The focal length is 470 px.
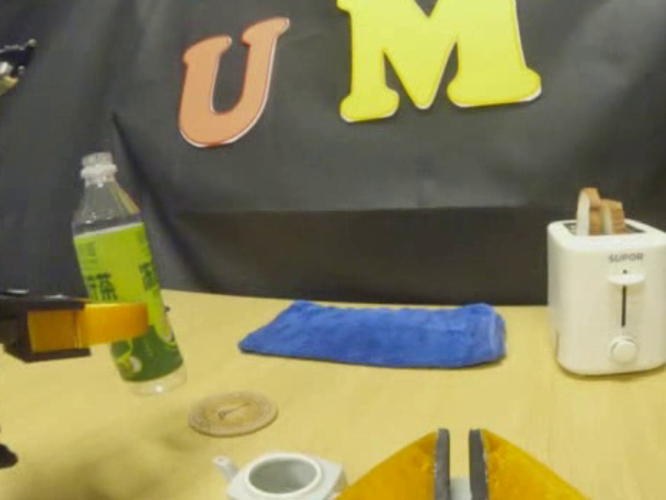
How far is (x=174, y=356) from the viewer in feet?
1.033

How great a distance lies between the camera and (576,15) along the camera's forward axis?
523 millimetres

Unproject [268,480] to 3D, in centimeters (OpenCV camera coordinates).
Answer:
(-4.8, 15.2, 23.9)

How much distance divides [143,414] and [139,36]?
119.5 centimetres

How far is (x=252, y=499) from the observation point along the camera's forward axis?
0.211 meters

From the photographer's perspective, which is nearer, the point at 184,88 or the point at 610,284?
the point at 610,284

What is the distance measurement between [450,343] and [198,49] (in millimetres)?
970

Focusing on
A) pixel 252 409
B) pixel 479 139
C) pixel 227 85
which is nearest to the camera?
pixel 252 409

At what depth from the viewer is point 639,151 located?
1.676ft

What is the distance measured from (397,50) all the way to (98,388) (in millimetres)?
745

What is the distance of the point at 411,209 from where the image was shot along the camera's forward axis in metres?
0.728

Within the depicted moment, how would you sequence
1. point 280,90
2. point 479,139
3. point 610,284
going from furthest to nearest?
1. point 280,90
2. point 479,139
3. point 610,284

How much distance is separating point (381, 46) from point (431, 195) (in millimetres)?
320

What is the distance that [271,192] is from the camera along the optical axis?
88.2cm

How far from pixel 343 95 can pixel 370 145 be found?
4.93 inches

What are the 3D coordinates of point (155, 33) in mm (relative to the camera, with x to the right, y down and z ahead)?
(-562, -668, 1106)

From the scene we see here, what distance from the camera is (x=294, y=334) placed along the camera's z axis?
0.632 metres

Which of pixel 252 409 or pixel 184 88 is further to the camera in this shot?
pixel 184 88

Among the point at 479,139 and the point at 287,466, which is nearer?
the point at 287,466

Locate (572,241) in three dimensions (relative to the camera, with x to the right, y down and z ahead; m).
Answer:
(0.238, -0.009, 0.412)

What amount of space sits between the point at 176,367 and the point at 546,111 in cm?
59.9

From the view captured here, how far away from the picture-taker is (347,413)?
16.64 inches

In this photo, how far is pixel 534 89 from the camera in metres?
0.588
